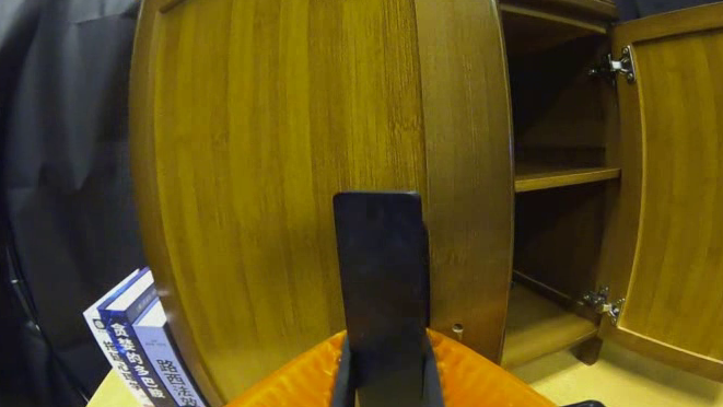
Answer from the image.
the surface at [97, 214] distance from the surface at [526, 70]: 84 cm.
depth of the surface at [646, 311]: 32 cm.
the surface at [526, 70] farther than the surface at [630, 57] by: 22 cm.
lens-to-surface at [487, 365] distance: 10 cm.
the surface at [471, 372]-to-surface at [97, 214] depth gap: 44 cm.
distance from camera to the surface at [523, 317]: 52 cm.
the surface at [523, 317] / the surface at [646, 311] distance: 23 cm.
